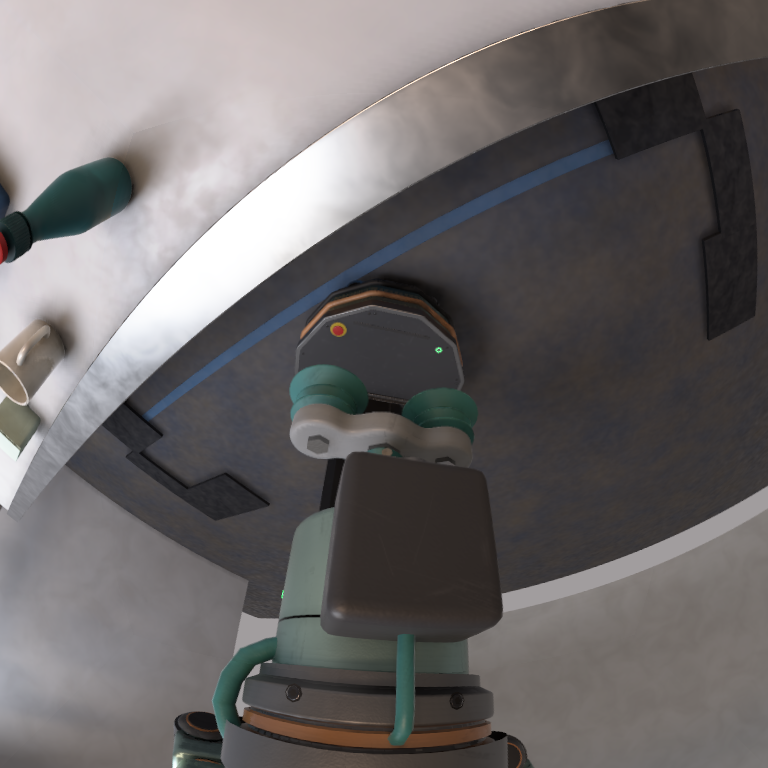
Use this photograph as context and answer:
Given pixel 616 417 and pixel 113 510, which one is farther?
pixel 113 510

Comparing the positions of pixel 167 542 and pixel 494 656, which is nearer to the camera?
pixel 167 542

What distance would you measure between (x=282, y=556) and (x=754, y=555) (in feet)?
17.346

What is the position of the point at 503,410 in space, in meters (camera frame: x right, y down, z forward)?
(0.541, 0.120, 1.620)

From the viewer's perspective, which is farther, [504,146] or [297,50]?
[504,146]

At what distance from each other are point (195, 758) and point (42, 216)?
645 mm

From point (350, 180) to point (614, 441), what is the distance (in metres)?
2.035

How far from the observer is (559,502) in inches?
84.84

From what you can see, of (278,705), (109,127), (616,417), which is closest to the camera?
(278,705)

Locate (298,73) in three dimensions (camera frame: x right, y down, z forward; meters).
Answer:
(-0.064, -0.234, 0.205)

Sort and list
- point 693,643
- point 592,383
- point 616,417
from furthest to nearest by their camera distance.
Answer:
1. point 693,643
2. point 616,417
3. point 592,383

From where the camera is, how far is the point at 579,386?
150.7 cm

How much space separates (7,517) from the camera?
5.372ft

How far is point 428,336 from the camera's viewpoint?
107.9 cm

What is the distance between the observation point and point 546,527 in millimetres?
2389

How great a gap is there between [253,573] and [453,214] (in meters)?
3.686

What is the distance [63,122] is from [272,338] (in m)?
1.223

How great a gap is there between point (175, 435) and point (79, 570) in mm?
1778

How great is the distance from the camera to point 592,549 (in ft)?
8.956

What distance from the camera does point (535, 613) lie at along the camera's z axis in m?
3.819

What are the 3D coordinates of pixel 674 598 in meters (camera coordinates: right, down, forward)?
(3.382, 2.497, 2.860)

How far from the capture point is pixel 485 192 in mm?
1013

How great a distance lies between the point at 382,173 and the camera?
0.243 meters
